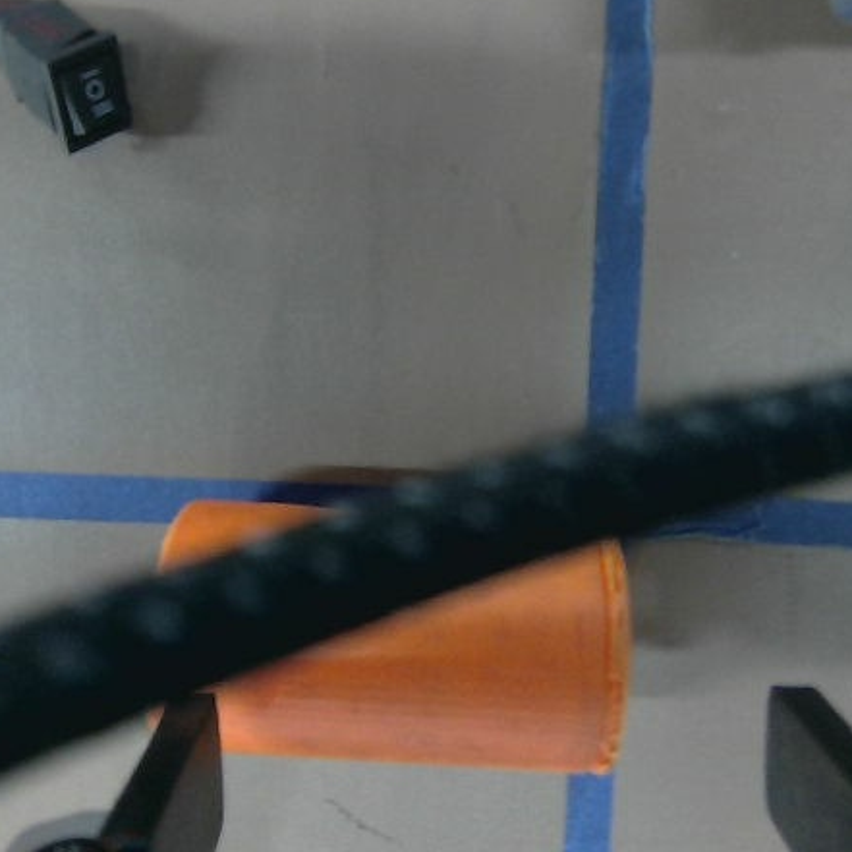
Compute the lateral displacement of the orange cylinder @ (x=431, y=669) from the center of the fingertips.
Left 0.010 meters.
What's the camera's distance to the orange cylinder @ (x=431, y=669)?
0.155 meters.
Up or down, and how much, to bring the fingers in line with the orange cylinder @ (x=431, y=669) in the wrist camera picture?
Up 0.010 meters.
